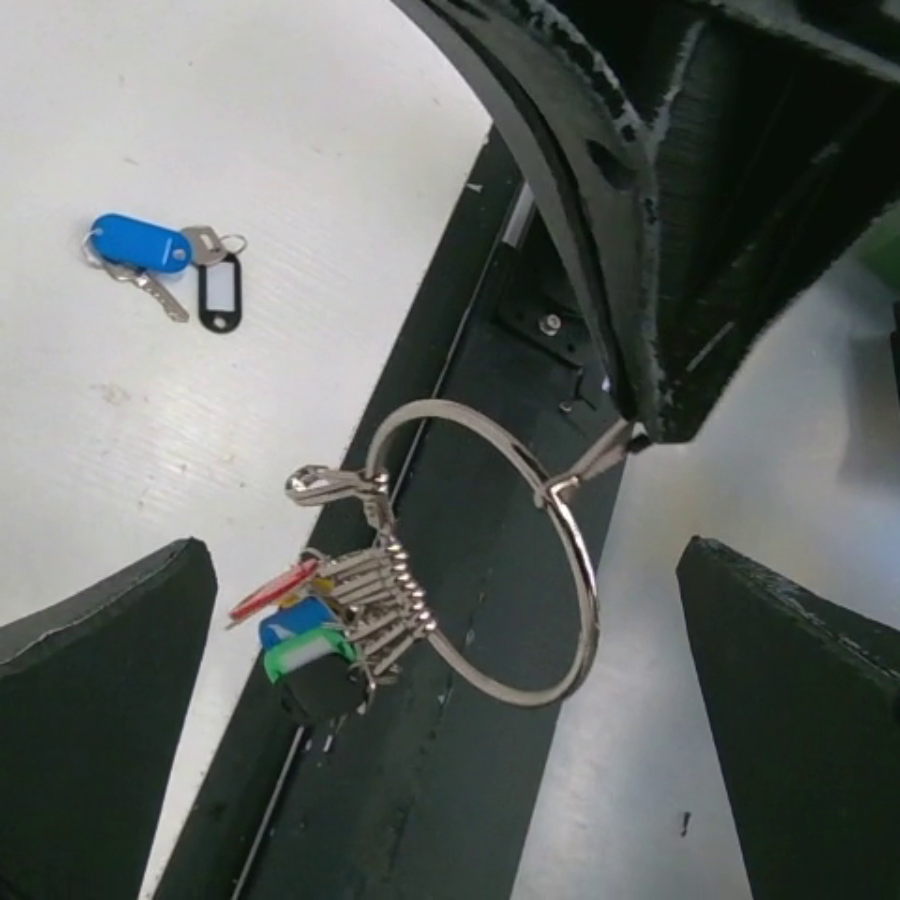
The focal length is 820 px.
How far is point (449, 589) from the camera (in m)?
0.440
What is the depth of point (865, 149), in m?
0.133
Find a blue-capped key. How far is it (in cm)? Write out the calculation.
Pixel: (130, 242)
Opposite edges: (90, 232), (192, 257)
Span in pixels = sqrt((192 - 90)^2 + (257 - 232)^2) = 105 px
Physical span ≈ 4.9 cm
Depth = focal length * physical span / span in pixels = 820 * 4.9 / 105 = 38.3 cm
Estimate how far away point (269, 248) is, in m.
0.449
